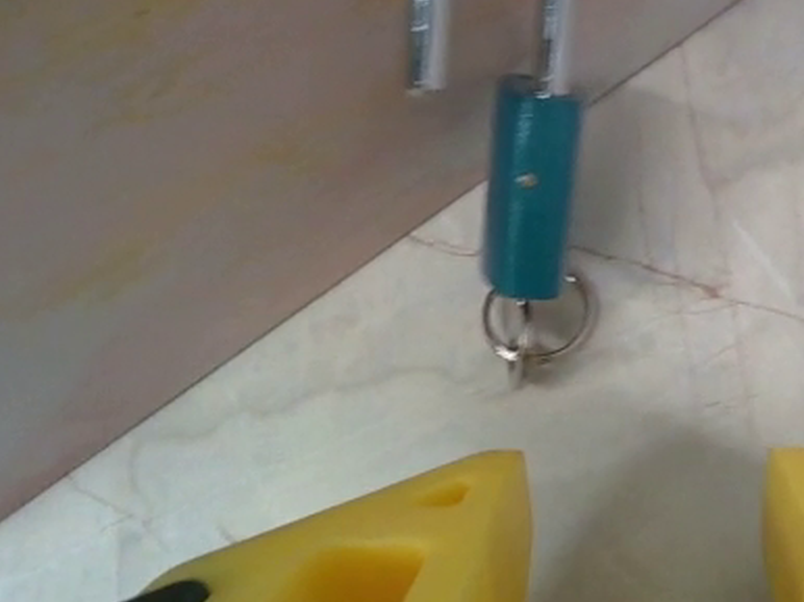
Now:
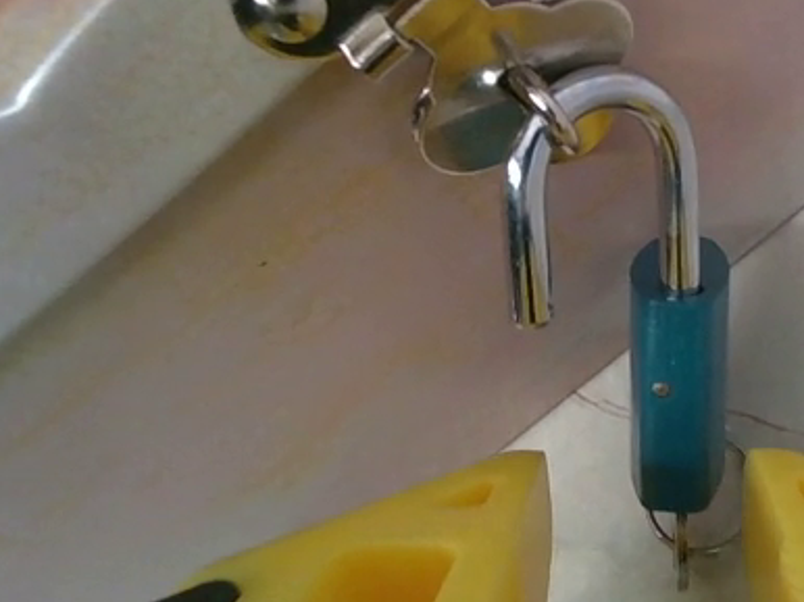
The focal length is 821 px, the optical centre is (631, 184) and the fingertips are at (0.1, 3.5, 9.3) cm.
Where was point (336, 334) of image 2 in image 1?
[199, 117]
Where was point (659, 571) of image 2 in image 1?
[495, 385]
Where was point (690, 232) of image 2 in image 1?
[562, 40]
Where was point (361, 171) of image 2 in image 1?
out of view
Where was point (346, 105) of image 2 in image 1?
out of view
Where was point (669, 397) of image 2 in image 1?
[536, 188]
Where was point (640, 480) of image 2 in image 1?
[495, 275]
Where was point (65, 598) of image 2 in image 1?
out of view
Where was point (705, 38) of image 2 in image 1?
out of view
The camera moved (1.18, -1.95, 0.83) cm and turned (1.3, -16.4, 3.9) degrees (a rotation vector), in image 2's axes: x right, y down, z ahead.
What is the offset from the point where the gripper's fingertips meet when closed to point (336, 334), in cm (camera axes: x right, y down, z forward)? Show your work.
Same point in image 1: (199, 117)
Lens distortion: small
Corrected for the turn = (199, 117) rotated by (-1.3, 16.4, -3.9) degrees = (464, 161)
Parallax in y = 161 - 334 = -173 px
Pixels from centre = 161 - 184 = -23 px
Depth = (focal length * move down - pixels from centre * move ahead) / parallax = (821 * (-1.95) - (-23) * 0.83) / (-173) = (-1600.95 - (-19.09)) / (-173) = -1581.86 / (-173) = 9.1 cm
Right of the camera = (x - centre x) * depth / focal length = (336 - 631) * 9.1 / 821 = -3.3 cm
Down from the camera = (y - centre y) * depth / focal length = (334 - 184) * 9.1 / 821 = 1.7 cm
From the fingertips = (right, down, depth) - fingertips = (-3.3, 1.7, 9.1) - (0.1, 3.5, 9.3) = (-3.4, -1.8, -0.2) cm
If I closed now, would that point be between the fingertips? maybe
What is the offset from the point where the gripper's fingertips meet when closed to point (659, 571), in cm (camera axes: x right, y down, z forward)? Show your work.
Same point in image 1: (495, 385)
Lens distortion: small
Corrected for the turn = (495, 385) rotated by (-1.3, 16.4, -3.9) degrees = (746, 405)
Parallax in y = 405 - 571 = -166 px
Pixels from centre = 405 - 184 = 221 px
Depth = (focal length * move down - pixels from centre * move ahead) / parallax = (821 * (-1.95) - 221 * 0.83) / (-166) = (-1600.95 - 183.43) / (-166) = -1784.38 / (-166) = 10.7 cm
Right of the camera = (x - centre x) * depth / focal length = (659 - 631) * 10.7 / 821 = 0.4 cm
Down from the camera = (y - centre y) * depth / focal length = (571 - 184) * 10.7 / 821 = 5.0 cm
From the fingertips = (right, down, depth) - fingertips = (0.4, 5.0, 10.7) - (0.1, 3.5, 9.3) = (0.3, 1.5, 1.4) cm
If I closed now, would that point be between the fingertips? no
